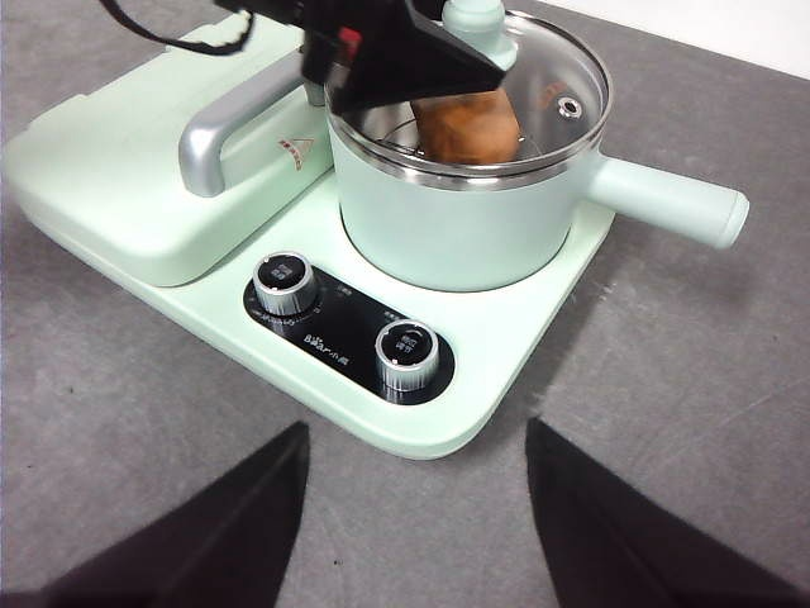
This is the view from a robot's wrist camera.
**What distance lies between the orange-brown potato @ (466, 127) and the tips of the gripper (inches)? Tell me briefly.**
Right now, the orange-brown potato @ (466, 127) is 9.1 in from the gripper tips.

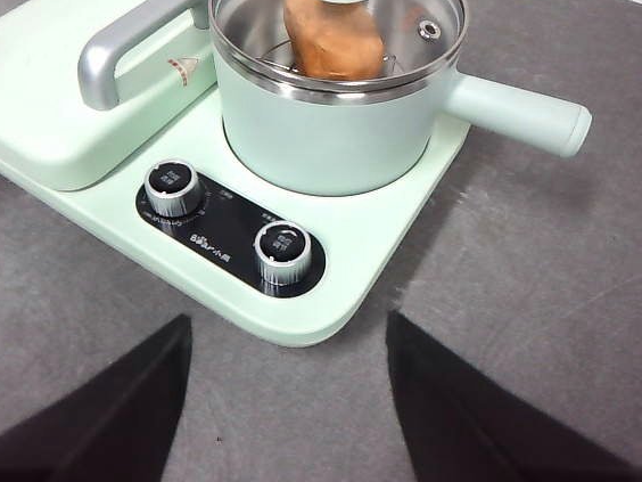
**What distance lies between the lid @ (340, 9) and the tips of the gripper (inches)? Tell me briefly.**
Right now, the lid @ (340, 9) is 9.5 in from the gripper tips.

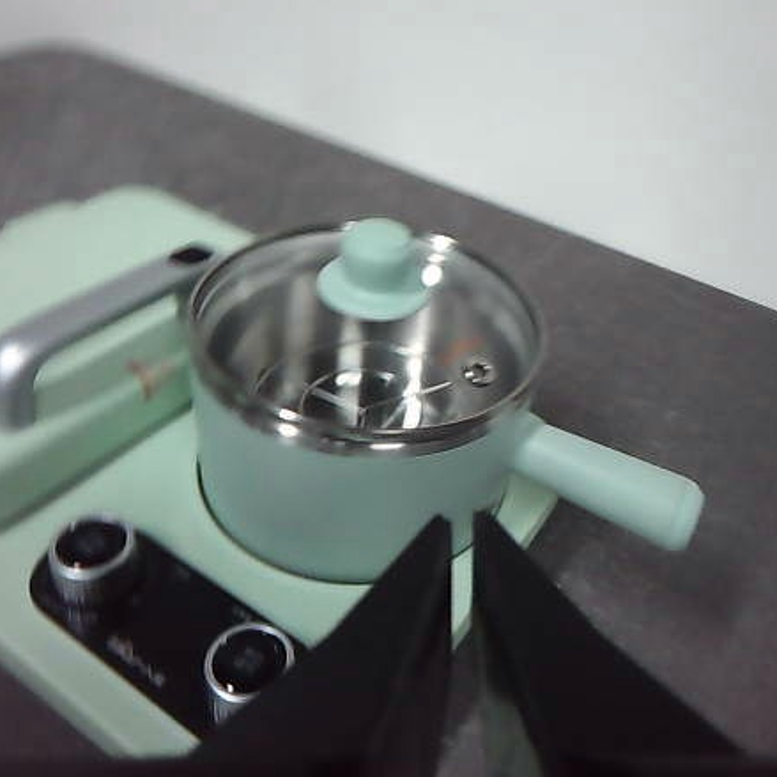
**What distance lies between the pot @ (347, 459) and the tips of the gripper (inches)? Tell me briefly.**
Right now, the pot @ (347, 459) is 7.4 in from the gripper tips.

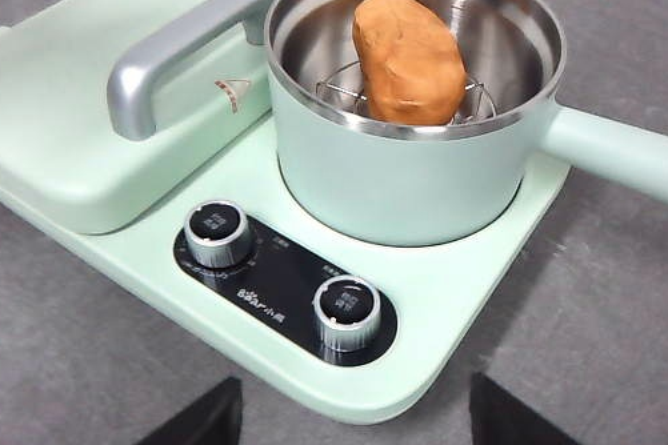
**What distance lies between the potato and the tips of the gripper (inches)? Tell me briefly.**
Right now, the potato is 9.2 in from the gripper tips.

